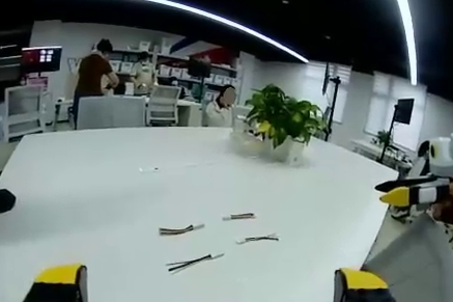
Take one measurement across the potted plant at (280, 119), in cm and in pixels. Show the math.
Physical size: about 32.1 cm
Opposite edges: (252, 95), (307, 142)
Apparent size = sqrt((307 - 252)^2 + (142 - 95)^2) = 72 px
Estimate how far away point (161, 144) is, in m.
0.94
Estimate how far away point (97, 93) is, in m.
2.17
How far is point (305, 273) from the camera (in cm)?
33.2
